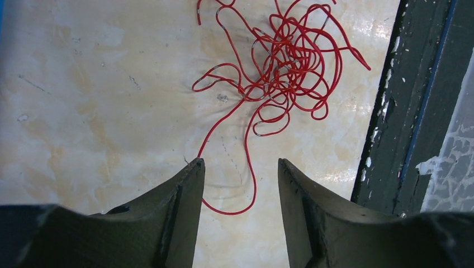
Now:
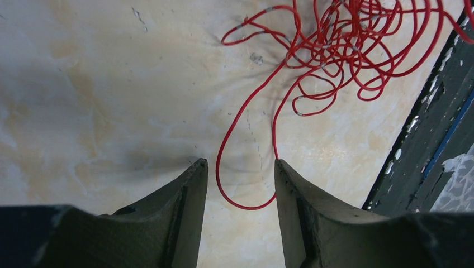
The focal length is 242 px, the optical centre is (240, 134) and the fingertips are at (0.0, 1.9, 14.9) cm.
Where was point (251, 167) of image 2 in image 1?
[233, 183]
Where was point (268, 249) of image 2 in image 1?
[261, 257]
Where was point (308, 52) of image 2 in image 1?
[261, 89]
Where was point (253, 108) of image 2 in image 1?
[226, 135]
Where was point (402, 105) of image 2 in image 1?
[359, 119]
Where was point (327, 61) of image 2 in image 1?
[275, 94]
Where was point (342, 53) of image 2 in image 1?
[288, 86]
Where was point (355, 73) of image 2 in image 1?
[294, 100]
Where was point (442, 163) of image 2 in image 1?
[415, 167]
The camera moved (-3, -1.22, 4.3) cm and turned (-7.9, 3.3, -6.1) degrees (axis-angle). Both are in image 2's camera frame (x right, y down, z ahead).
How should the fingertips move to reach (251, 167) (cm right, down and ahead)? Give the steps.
Same point in image 1: (233, 183)
Lens distortion: small
Corrected for the turn = (233, 183) rotated by (7.9, -3.3, 6.1) degrees = (216, 147)
Disparity in x = 216 - 251 = -35 px
Pixels from centre = 216 - 240 = -24 px
Depth = (focal length × move right - pixels from centre × move ahead) / disparity = (242 × (-3) - (-24) × 4.3) / (-35) = (-726 - (-103.2)) / (-35) = -622.8 / (-35) = 17.8 cm
Right of the camera = (x - centre x) × depth / focal length = (251 - 240) × 17.8 / 242 = 0.8 cm
Down from the camera = (y - centre y) × depth / focal length = (167 - 134) × 17.8 / 242 = 2.4 cm
Offset = (right, down, depth) - fingertips = (0.8, 2.4, 17.8) - (0.0, 1.9, 14.9) = (0.8, 0.5, 2.9) cm
Would closing now pinch that exact spot? no
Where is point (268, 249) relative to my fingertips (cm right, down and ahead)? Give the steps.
Same point in image 1: (261, 257)
Lens distortion: small
Corrected for the turn = (261, 257) rotated by (7.9, -3.3, 6.1) degrees = (236, 218)
Disparity in x = 236 - 268 = -32 px
Pixels from centre = 236 - 240 = -4 px
Depth = (focal length × move right - pixels from centre × move ahead) / disparity = (242 × (-3) - (-4) × 4.3) / (-32) = (-726 - (-17.2)) / (-32) = -708.8 / (-32) = 22.1 cm
Right of the camera ≈ 2.5 cm
Down from the camera ≈ 10.7 cm
Offset = (right, down, depth) - fingertips = (2.5, 10.7, 22.1) - (0.0, 1.9, 14.9) = (2.5, 8.8, 7.2) cm
Would closing now pinch that exact spot? no
